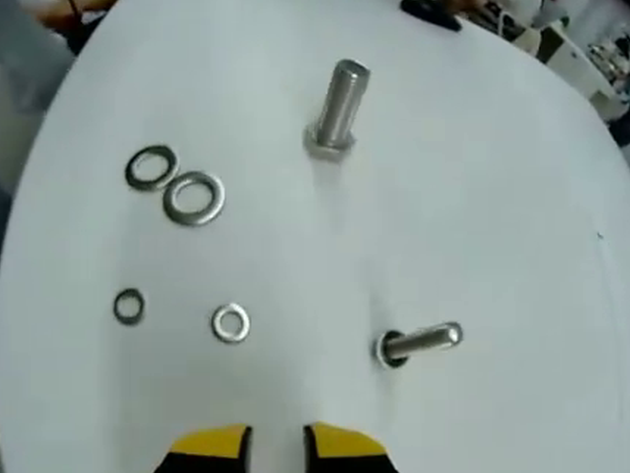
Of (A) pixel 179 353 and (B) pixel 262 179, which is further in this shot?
(B) pixel 262 179

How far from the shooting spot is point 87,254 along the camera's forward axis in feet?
0.448

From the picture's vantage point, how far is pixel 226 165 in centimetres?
17.8

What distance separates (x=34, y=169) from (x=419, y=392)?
28.6 centimetres

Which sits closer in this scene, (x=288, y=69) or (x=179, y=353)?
(x=179, y=353)

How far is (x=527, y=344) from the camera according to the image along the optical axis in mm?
174

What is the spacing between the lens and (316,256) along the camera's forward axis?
0.164m

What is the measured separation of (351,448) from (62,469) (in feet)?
0.482

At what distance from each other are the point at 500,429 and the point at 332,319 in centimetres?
13.6

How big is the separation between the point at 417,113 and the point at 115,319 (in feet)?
0.866

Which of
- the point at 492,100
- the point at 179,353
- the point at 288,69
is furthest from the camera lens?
the point at 492,100

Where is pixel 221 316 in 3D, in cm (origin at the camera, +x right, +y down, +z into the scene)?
(-4.4, 3.8, 13.9)

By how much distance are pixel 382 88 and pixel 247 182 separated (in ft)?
0.519

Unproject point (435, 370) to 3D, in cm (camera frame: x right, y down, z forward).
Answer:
(6.9, 7.0, 15.1)

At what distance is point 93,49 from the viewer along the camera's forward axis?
22.1cm

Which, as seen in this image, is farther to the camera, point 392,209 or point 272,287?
point 392,209

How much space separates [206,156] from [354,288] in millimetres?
116

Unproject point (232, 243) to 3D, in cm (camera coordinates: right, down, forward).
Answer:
(-4.2, 0.3, 15.7)

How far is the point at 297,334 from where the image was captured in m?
0.144

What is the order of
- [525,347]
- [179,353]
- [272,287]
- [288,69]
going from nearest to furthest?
[179,353] → [272,287] → [525,347] → [288,69]

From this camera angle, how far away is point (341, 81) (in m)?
0.149

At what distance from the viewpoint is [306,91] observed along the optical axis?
0.224m

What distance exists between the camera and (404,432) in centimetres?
13.3
